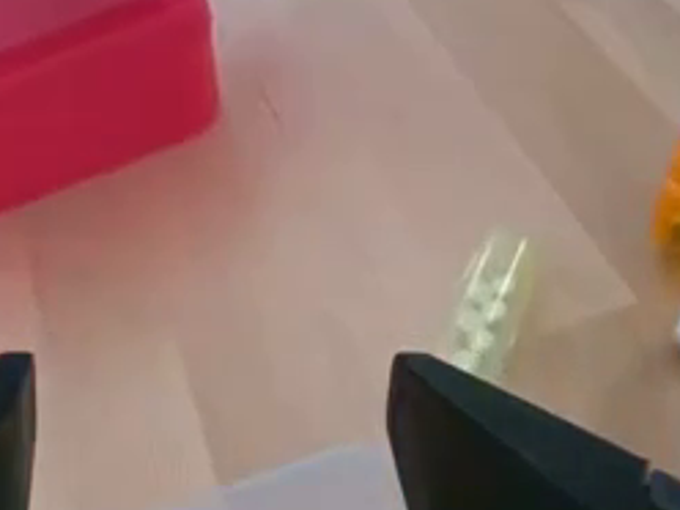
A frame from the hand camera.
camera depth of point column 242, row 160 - 14 inches
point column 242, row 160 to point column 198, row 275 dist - 2 inches
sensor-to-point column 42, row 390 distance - 12 inches
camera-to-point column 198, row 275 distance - 13 inches
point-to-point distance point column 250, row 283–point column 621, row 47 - 7 inches
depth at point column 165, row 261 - 13 inches
